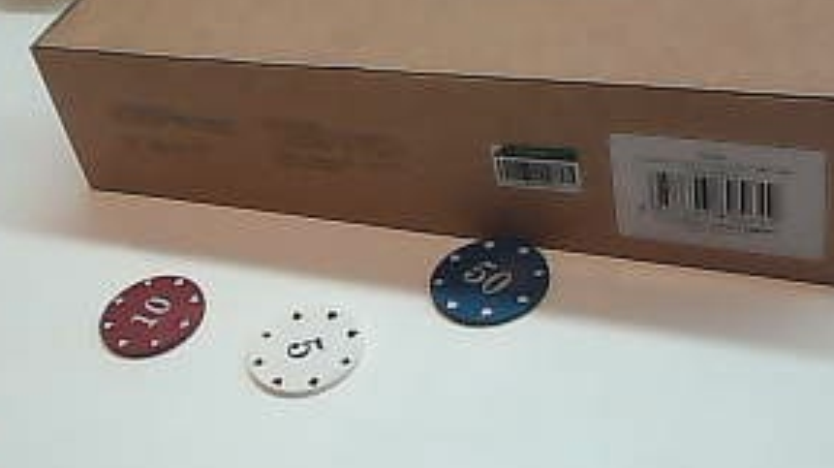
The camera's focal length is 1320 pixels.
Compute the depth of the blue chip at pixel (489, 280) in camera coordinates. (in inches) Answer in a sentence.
The blue chip at pixel (489, 280) lies at roughly 16.9 in from the camera.
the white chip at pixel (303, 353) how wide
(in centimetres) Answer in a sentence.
To grasp the white chip at pixel (303, 353), the gripper must open about 3.8 cm.
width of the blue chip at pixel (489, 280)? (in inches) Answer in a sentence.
To grasp the blue chip at pixel (489, 280), the gripper must open about 1.5 in.
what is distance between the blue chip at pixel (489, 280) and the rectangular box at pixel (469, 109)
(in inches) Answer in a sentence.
The blue chip at pixel (489, 280) and the rectangular box at pixel (469, 109) sit about 2.3 in from each other.
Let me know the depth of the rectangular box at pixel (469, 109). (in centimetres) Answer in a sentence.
From where the picture was taken, the rectangular box at pixel (469, 109) is about 41.0 cm away.
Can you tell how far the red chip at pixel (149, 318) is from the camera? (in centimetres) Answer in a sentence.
The depth of the red chip at pixel (149, 318) is 46.2 cm.
